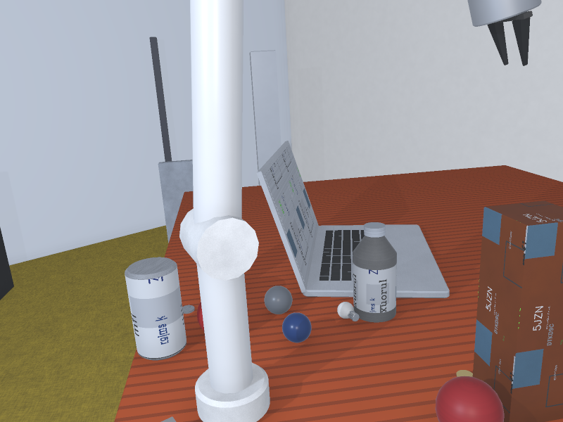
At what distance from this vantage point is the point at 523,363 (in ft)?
1.450

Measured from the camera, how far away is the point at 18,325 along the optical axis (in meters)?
2.472

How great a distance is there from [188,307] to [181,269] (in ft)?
0.580

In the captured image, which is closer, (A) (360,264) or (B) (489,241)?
(B) (489,241)

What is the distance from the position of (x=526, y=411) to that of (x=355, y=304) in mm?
273

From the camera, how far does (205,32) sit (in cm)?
39.4

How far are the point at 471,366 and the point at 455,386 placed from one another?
0.459 feet

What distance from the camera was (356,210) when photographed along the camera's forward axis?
122.1 centimetres

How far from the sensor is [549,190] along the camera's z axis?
1308 mm

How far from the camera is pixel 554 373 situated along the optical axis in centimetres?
45.2

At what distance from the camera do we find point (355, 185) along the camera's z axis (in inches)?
58.89

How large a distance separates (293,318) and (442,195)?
0.842 m

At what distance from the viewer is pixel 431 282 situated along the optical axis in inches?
29.91

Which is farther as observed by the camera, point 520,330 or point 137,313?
point 137,313

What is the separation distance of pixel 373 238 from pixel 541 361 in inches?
10.39

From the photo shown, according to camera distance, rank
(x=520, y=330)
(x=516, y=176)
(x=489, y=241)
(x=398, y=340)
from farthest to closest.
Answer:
1. (x=516, y=176)
2. (x=398, y=340)
3. (x=489, y=241)
4. (x=520, y=330)

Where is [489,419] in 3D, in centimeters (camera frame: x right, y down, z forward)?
(18.6, 18.7, 41.7)

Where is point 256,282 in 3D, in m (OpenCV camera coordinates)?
(-0.044, 0.127, 0.826)

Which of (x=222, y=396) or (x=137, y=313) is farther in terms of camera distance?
(x=137, y=313)

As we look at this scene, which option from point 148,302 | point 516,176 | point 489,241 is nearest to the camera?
point 489,241

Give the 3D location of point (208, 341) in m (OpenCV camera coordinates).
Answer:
(-0.074, 0.133, 0.475)

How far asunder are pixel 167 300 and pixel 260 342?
14.2 centimetres

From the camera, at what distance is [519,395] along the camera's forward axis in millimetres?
452
